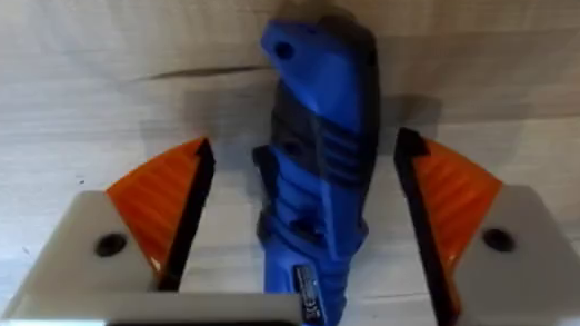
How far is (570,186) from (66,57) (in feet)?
0.911

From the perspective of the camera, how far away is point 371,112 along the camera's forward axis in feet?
0.612

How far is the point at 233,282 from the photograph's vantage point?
0.269 m

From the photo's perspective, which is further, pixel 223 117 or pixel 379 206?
pixel 379 206

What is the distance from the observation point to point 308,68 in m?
0.177

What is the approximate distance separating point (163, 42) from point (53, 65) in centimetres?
5.3

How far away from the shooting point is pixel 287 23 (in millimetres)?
181

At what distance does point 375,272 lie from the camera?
26.9cm

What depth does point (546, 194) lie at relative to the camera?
23.9 cm

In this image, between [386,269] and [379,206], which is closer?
[379,206]

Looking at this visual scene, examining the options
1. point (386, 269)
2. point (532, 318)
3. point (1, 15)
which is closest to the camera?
point (532, 318)

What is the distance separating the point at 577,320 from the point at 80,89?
0.207 meters

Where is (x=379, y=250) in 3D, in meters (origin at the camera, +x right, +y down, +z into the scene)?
(0.056, 0.055, 0.259)

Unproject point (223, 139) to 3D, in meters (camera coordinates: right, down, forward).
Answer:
(-0.034, -0.012, 0.211)

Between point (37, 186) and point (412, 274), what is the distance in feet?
0.760

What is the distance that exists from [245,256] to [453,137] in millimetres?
142

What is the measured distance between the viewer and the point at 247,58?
7.40 inches

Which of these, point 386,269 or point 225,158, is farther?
point 386,269

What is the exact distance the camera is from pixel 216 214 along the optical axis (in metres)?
0.238

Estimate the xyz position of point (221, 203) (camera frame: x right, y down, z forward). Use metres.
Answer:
(-0.039, 0.023, 0.233)

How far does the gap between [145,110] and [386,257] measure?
0.557 feet

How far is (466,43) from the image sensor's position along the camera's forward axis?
0.187 metres

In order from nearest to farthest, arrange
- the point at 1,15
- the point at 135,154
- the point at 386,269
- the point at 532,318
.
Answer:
the point at 532,318
the point at 1,15
the point at 135,154
the point at 386,269
